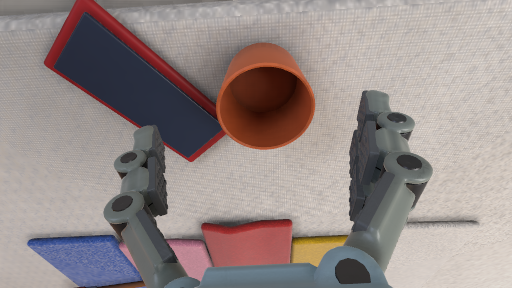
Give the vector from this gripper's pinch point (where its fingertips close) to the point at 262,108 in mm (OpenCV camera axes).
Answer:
(6, -26, 84)

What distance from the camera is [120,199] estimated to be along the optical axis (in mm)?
94

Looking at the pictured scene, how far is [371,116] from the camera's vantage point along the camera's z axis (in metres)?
0.112

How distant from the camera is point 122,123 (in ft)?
0.815

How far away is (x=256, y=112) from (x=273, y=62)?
0.082 m

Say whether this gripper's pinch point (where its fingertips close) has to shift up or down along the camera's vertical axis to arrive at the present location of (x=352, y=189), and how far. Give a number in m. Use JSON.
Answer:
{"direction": "down", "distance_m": 0.031}

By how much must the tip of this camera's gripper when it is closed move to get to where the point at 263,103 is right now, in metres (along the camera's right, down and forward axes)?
(0.007, -0.030, 0.080)

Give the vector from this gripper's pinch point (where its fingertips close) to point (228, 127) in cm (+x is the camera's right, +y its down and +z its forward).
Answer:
(-2.2, -0.5, 4.1)

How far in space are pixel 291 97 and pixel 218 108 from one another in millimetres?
81

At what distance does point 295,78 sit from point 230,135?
0.080m

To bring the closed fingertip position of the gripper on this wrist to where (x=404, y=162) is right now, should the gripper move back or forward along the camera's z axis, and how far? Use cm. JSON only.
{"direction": "back", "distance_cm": 6.4}

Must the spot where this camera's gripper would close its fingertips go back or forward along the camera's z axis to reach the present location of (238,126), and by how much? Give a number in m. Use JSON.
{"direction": "forward", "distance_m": 0.055}

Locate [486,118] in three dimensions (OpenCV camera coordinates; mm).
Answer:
(244, -27, 250)

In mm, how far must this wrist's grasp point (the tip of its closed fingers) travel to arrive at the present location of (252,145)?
48

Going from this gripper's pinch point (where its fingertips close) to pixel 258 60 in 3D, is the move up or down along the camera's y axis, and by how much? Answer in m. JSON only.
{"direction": "up", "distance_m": 0.047}

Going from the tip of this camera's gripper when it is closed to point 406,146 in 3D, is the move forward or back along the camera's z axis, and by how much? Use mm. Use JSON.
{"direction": "back", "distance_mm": 49}

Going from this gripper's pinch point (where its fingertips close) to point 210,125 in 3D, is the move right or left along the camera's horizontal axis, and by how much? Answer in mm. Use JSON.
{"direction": "left", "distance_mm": 46}

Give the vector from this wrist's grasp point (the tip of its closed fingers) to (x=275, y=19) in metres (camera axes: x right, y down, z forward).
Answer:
(0.015, -0.092, 0.045)

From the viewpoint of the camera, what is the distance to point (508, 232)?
1.271 feet

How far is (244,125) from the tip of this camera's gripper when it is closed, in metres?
0.064
